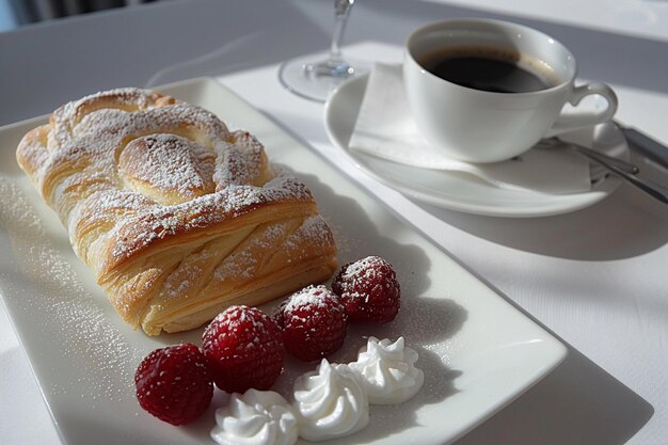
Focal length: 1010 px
From the look of it, the spot at (85,76) is 53.4 centimeters from the camera.
Between the white saucer and the raspberry near (243,349), the greater distance from the camera belongs to the white saucer.
The depth of the spot at (30,223) is 41.9 centimeters.
The scene depth at the white napkin is 48.2 centimeters.
In camera coordinates, the white coffee cup has a depth of 44.5 centimeters.
